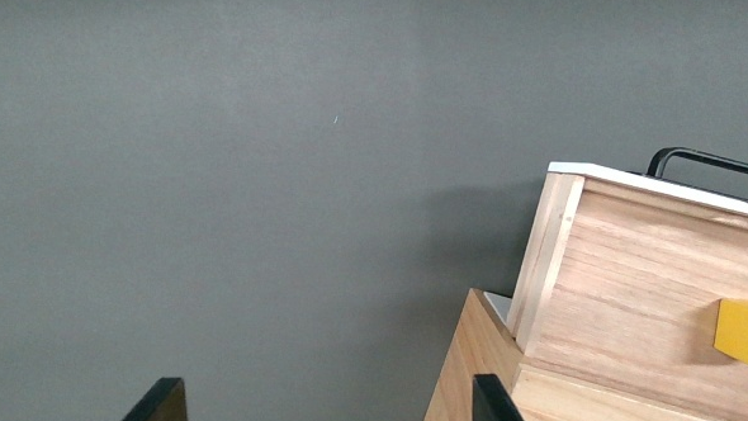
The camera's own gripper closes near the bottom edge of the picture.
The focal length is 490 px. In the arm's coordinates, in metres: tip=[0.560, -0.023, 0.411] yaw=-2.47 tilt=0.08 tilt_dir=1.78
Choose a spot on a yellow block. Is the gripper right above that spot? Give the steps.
Yellow block: at (741, 323)
Spot straight below the gripper: (366, 219)
Gap right in the picture ≈ 0.335 m
Gap up in the picture ≈ -0.075 m
Picture right, in the arm's axes = (cos(yaw), sin(yaw)) = (cos(-2.47), sin(-2.47)) = (-0.783, -0.622)
Picture up, in the arm's axes = (-sin(yaw), cos(yaw)) = (0.622, -0.783)
Move = gap right × picture right + gap up × picture up = 0.335 × (-0.783, -0.622) + (-0.075) × (0.622, -0.783) = (-0.309, -0.150) m
Target = tip + move = (0.560, -0.023) + (-0.309, -0.150) = (0.251, -0.173) m
Distance to move = √((-0.309)² + (-0.150)²) = 0.343 m
Lined up (within 0.02 m)? 0.343 ≥ 0.02, so no
